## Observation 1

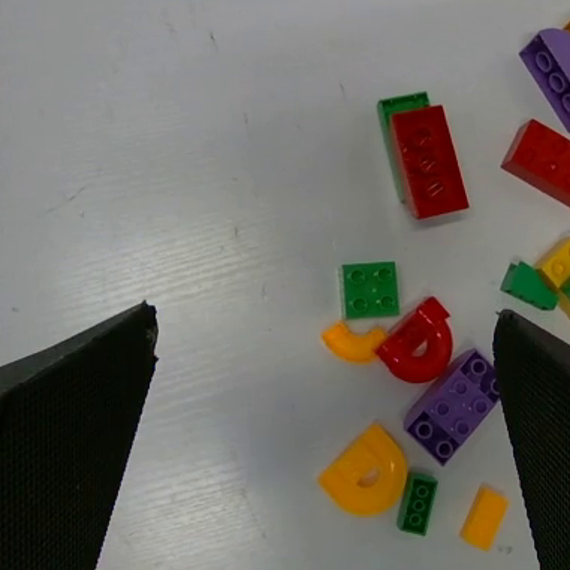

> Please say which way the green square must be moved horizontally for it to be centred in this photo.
Left.
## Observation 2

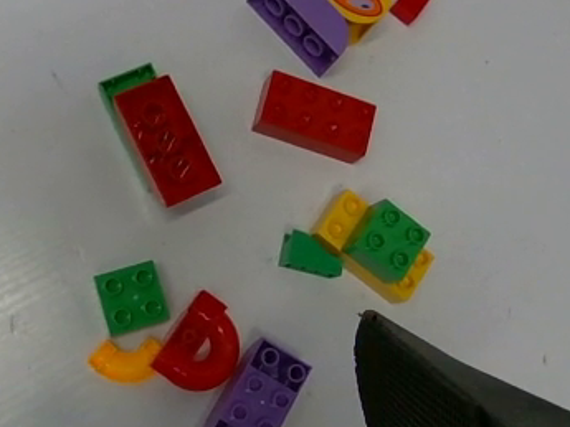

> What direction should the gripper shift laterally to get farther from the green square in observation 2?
Right.
